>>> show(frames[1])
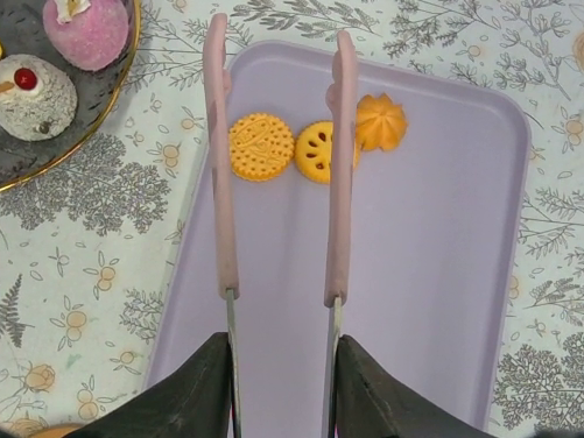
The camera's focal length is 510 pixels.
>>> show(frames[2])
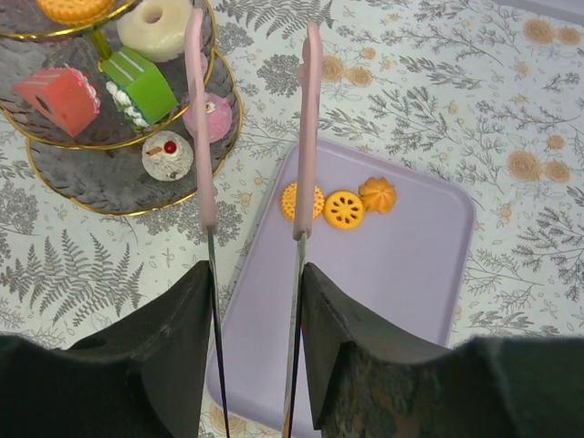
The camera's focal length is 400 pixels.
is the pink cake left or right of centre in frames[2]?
left

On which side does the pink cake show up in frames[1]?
left

